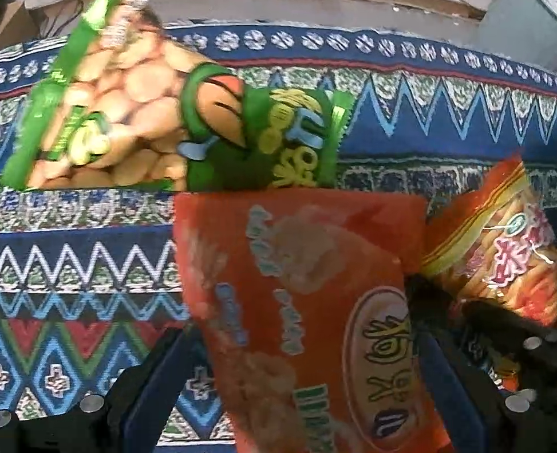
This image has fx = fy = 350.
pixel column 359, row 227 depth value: 0.121 meters
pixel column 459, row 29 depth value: 0.671 meters
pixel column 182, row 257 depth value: 0.125 meters
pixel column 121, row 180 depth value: 0.107 meters
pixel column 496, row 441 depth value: 0.056 meters
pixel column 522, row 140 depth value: 0.179 meters
